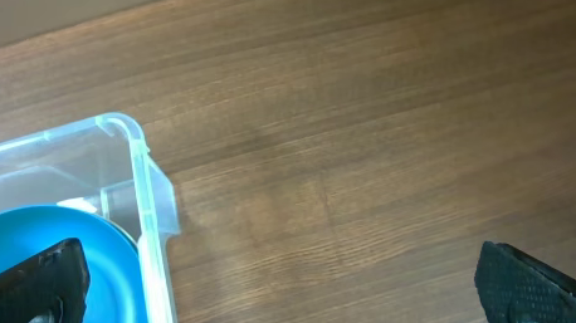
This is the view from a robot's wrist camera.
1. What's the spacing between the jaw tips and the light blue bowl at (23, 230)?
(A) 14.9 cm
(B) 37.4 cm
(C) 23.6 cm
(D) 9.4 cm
B
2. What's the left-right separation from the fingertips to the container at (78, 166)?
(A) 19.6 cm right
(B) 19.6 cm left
B
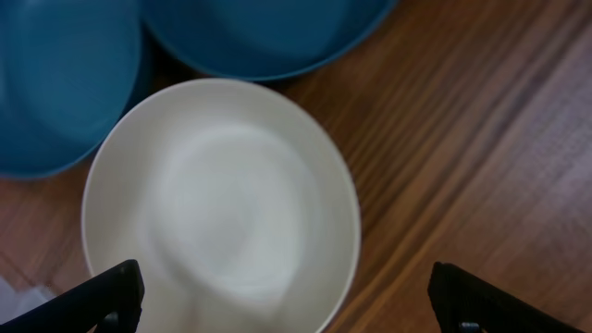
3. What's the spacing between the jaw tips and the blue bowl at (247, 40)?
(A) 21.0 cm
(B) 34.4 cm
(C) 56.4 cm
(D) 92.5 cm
A
